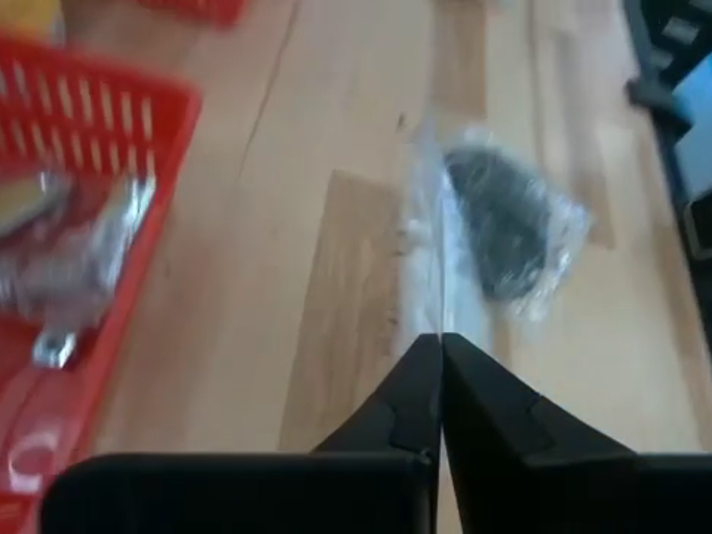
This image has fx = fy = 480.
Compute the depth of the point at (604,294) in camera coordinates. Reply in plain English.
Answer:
264 millimetres or so.
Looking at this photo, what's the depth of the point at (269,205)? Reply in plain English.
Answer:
I'd say 240 millimetres.
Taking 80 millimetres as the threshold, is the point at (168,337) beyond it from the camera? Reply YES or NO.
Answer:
YES.
